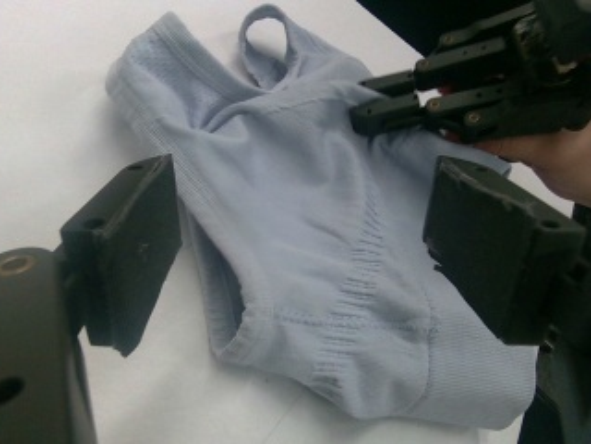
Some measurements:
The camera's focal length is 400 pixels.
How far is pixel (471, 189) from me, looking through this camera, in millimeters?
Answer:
93 millimeters, roughly.
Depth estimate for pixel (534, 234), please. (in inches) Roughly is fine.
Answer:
Somewhere near 3 inches.
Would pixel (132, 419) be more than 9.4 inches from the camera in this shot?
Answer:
nope
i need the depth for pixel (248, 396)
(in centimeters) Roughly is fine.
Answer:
18 centimeters.
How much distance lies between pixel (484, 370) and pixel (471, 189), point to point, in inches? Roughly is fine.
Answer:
Around 6 inches, point to point.
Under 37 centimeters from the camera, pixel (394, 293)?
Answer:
yep
